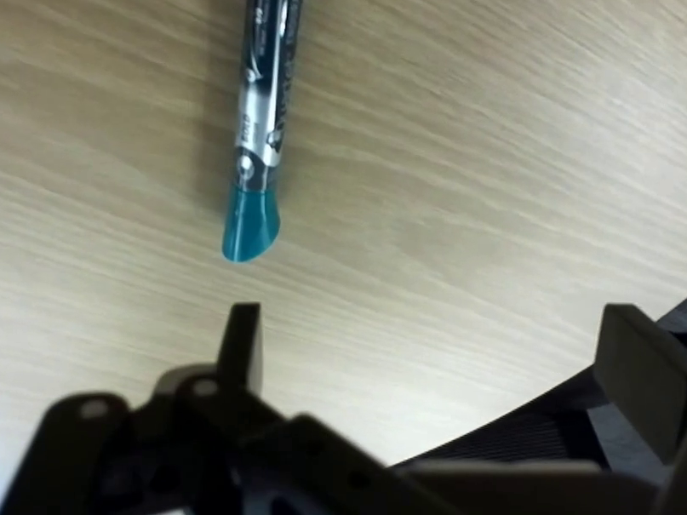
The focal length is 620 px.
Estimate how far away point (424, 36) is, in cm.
19.1
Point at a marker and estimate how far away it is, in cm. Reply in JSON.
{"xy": [266, 154], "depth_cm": 20.4}
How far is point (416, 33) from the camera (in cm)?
19.0
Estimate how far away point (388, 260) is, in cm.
27.0
